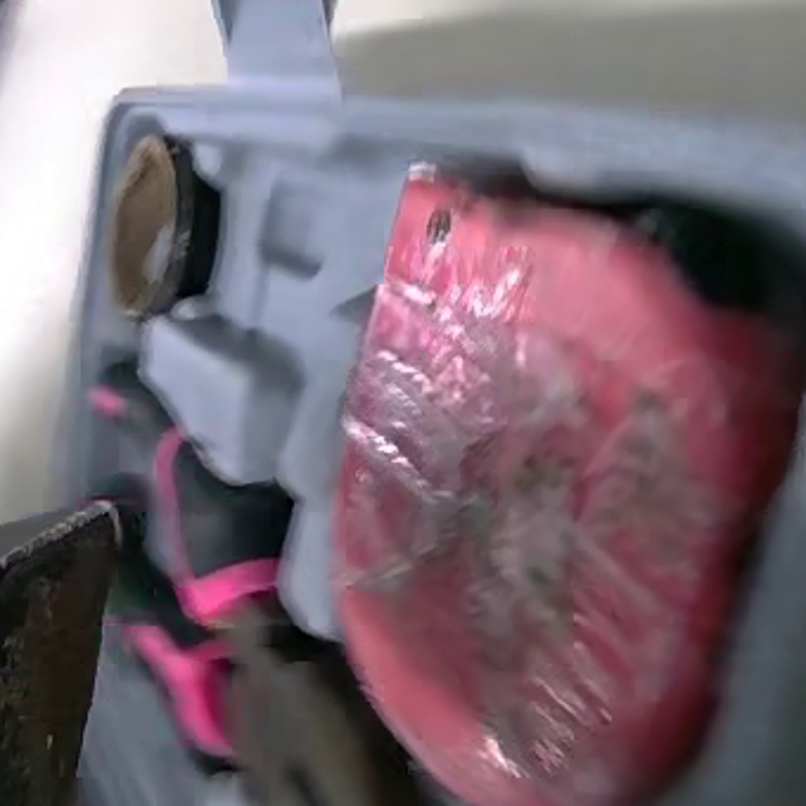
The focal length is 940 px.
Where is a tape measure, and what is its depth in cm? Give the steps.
Location: (558, 546)
Endpoints: (462, 795), (623, 225)
Apparent span = sqrt((623 - 462)**2 + (795 - 225)**2) = 592 px
Real span ~ 5.2 cm
Distance = focal length * real span / apparent span = 940 * 5.2 / 592 = 8.3 cm
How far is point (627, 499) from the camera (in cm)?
7.4
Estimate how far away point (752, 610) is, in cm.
6.6
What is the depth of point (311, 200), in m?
0.144
